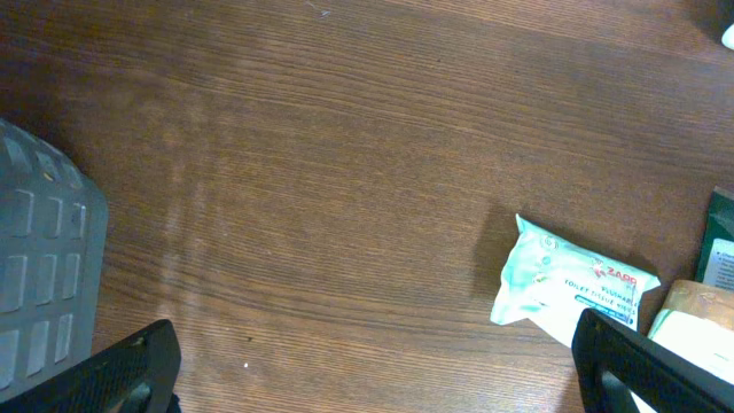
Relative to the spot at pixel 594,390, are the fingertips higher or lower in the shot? Higher.
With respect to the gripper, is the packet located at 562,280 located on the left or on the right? Right.
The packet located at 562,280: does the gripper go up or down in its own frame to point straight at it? Down.
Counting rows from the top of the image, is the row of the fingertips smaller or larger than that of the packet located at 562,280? Larger.
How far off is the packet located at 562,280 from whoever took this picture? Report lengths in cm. 26.5 cm.
